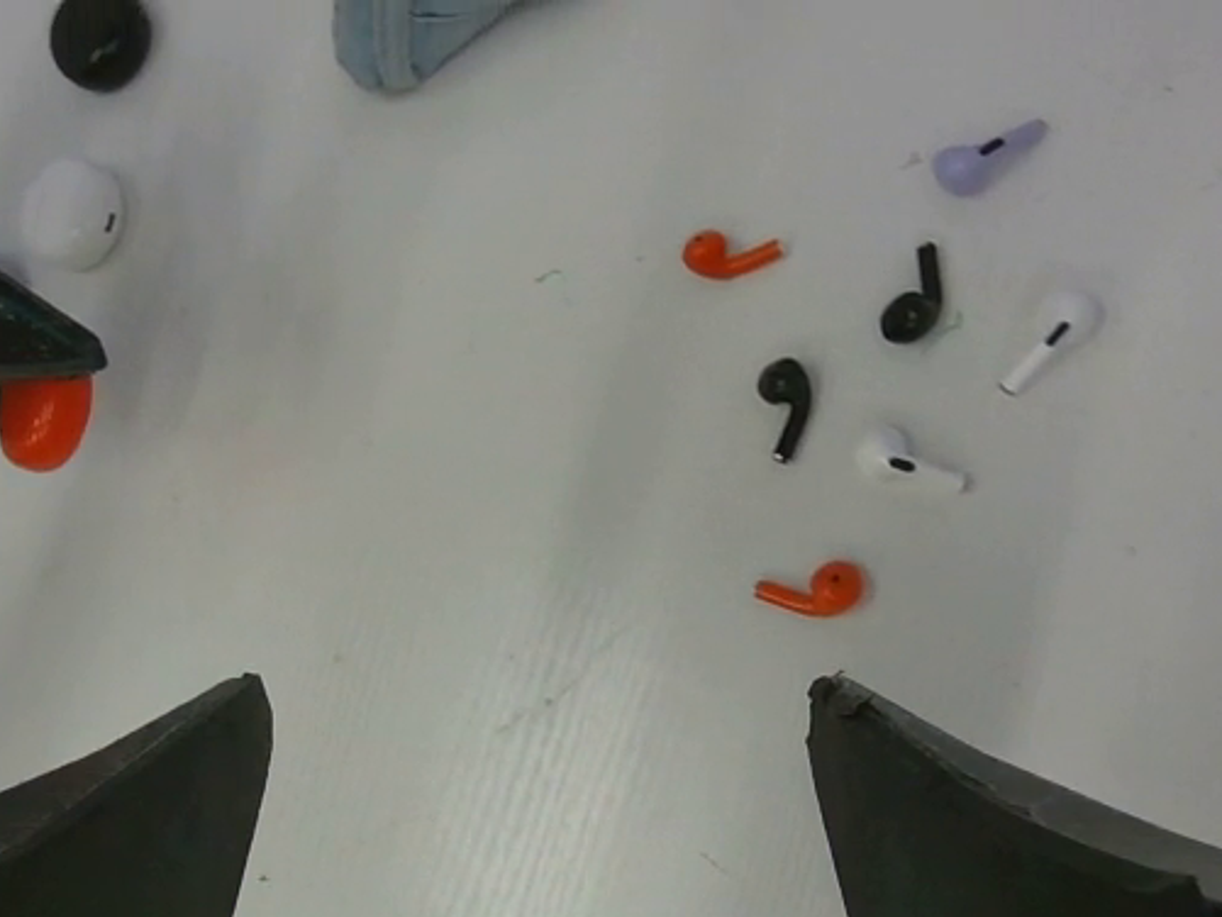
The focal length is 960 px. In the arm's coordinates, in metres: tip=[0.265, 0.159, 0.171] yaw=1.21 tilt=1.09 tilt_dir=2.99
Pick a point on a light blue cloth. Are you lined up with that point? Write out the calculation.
Light blue cloth: at (393, 42)
Spot straight below the gripper: (730, 718)
Error right in the image: about -0.107 m
Error up in the image: about 0.242 m
Image right, in the arm's axes = (cos(yaw), sin(yaw)) = (cos(1.21), sin(1.21)) = (0.353, 0.936)
Image up, in the arm's axes = (-sin(yaw), cos(yaw)) = (-0.936, 0.353)
Move = error right * image right + error up * image up = -0.107 * (0.353, 0.936) + 0.242 * (-0.936, 0.353) = (-0.264, -0.015) m
New position = tip + move = (0.265, 0.159) + (-0.264, -0.015) = (0.001, 0.144) m
Length of the move = sqrt((-0.264)^2 + (-0.015)^2) = 0.264 m
Lined up (within 0.02 m)? 0.264 >= 0.02, so no
